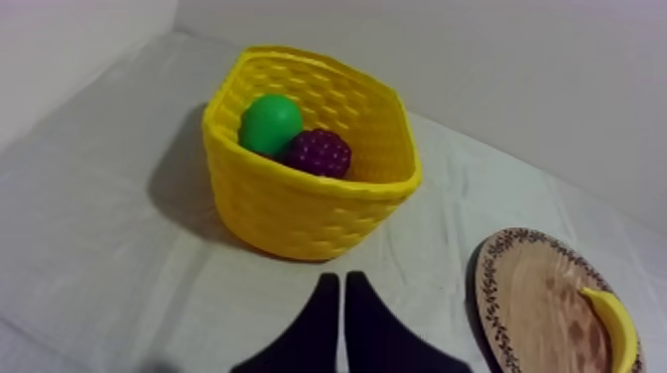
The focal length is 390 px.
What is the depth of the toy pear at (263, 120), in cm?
41.9
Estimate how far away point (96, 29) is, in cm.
41.2
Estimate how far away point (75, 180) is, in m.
0.326
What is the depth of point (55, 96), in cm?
36.9
